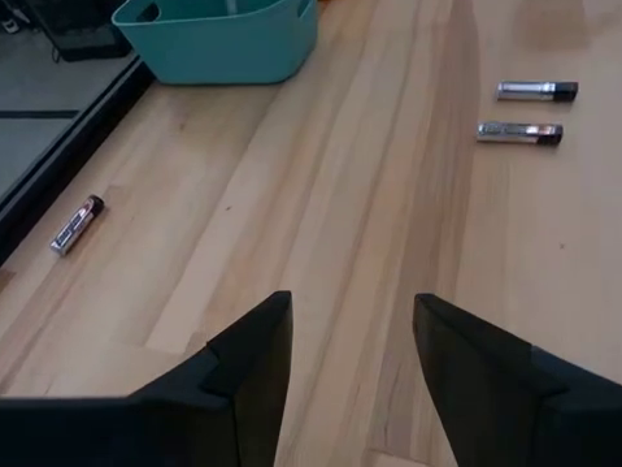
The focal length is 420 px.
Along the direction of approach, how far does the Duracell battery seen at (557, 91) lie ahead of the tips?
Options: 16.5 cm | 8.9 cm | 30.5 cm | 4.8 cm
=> 16.5 cm
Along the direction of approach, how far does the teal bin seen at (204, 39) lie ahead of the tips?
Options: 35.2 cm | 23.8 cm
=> 23.8 cm
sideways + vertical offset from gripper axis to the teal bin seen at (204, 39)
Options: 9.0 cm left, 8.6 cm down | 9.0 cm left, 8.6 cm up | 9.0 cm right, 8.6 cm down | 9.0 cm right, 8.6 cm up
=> 9.0 cm left, 8.6 cm up
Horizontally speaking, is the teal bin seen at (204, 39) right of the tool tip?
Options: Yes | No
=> No
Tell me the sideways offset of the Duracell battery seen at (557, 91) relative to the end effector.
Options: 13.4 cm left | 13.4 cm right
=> 13.4 cm right
